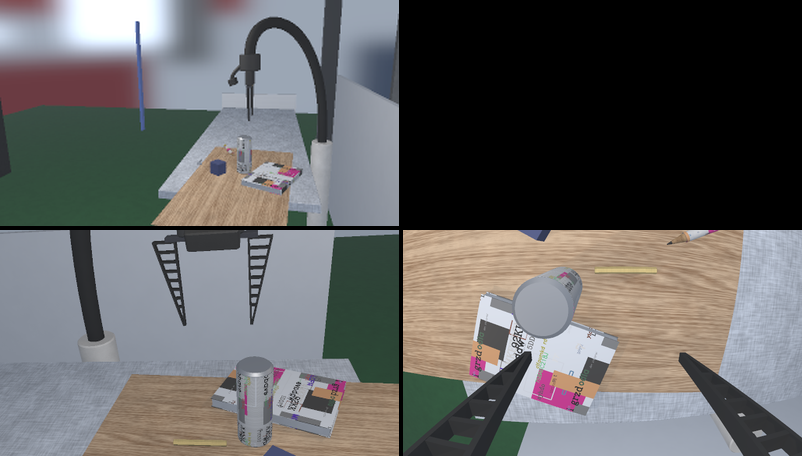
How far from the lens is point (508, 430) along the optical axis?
1337 millimetres

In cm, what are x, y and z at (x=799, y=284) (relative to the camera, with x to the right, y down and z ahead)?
(36.2, -10.2, 30.6)

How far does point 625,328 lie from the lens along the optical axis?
0.330 meters

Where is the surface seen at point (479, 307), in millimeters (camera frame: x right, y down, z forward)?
(-173, -49, 293)

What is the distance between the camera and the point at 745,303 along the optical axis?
31.9 centimetres

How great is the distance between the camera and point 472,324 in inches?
12.60

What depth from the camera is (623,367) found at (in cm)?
35.4

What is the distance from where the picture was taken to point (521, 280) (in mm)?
299

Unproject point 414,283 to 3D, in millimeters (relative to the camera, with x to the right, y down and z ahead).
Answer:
(-313, -99, 288)

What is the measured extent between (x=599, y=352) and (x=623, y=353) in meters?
0.041

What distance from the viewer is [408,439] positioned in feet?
4.723

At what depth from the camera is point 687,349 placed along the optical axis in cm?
34.6

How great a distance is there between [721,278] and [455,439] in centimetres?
187.1

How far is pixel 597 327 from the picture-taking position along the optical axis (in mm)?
328

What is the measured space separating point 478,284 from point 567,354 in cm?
16.9
